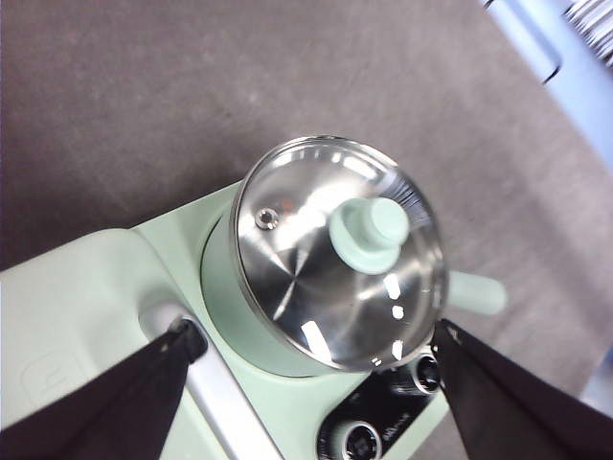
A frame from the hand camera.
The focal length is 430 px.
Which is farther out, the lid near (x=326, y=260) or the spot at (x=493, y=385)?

the lid near (x=326, y=260)

